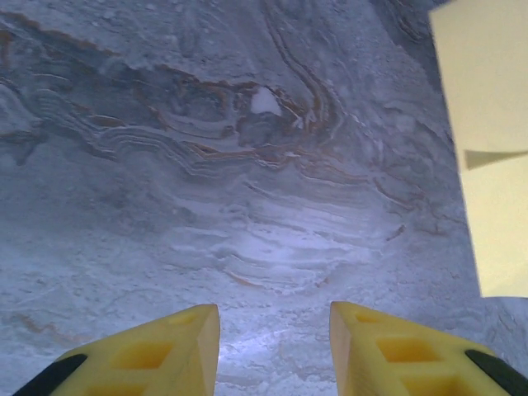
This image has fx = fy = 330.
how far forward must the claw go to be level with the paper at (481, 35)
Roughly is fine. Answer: 14 centimeters
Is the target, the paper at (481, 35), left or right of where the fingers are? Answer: right
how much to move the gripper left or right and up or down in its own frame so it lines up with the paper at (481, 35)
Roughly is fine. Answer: right by 12 centimeters / up by 8 centimeters
